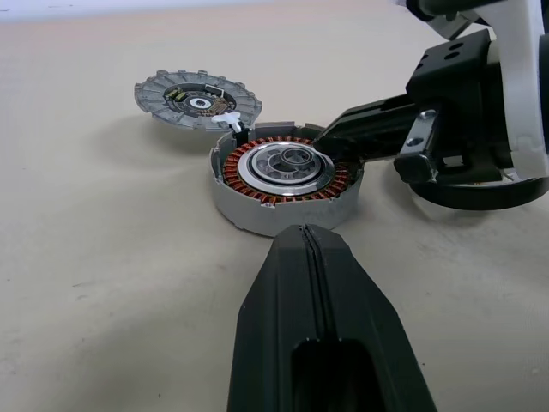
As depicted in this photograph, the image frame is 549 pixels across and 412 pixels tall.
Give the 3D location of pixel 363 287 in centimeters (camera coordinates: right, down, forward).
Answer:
(1.8, 1.6, 6.9)

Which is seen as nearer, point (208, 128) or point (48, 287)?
point (48, 287)

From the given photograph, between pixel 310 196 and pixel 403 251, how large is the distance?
60 millimetres

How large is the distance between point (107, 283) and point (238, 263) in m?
0.064

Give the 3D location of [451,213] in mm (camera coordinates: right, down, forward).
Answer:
(113, 4, 214)

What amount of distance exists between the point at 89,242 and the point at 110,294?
0.132ft

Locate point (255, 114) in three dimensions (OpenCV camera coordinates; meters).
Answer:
(-0.013, -0.068, 0.252)

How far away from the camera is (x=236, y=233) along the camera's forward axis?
0.195 meters

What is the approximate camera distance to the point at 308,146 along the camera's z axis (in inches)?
8.96

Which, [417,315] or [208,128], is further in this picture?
[208,128]

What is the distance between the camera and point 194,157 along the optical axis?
25.4 centimetres

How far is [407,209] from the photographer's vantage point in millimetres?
215

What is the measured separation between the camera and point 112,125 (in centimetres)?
28.5

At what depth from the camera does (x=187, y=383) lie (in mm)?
130

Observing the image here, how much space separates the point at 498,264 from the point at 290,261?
160 mm

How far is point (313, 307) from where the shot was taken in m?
0.065

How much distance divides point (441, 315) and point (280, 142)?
140 millimetres

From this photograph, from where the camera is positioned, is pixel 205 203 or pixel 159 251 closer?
pixel 159 251

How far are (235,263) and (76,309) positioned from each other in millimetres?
76

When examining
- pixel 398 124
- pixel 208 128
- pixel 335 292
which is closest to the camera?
pixel 335 292

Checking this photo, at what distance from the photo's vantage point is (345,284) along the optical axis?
68 millimetres

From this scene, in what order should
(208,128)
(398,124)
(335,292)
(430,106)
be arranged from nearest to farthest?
(335,292)
(430,106)
(398,124)
(208,128)

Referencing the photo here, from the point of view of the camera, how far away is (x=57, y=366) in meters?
0.133
